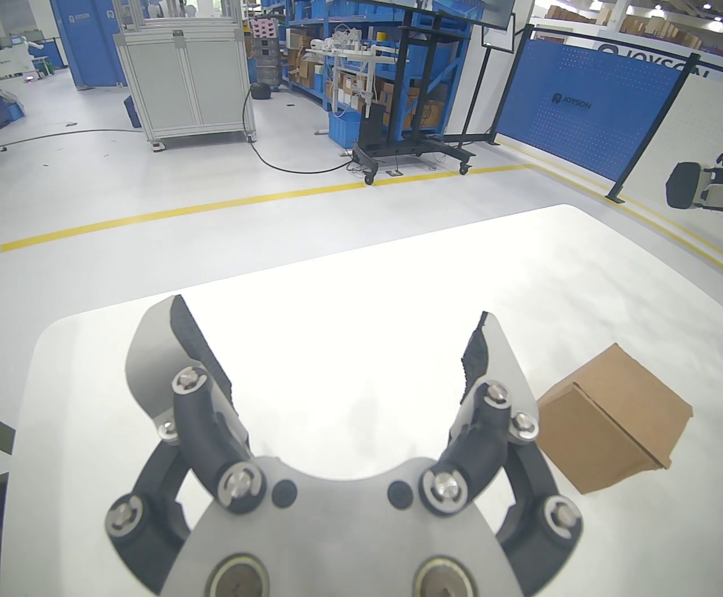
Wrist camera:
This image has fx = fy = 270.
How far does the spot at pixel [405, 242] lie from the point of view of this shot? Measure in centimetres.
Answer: 45.2
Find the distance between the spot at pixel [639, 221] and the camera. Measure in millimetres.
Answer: 2073
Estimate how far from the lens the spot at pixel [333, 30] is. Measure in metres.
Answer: 3.107
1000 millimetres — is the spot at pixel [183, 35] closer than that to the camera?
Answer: no
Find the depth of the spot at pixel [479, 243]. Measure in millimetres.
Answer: 471
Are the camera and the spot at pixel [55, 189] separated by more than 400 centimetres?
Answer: no
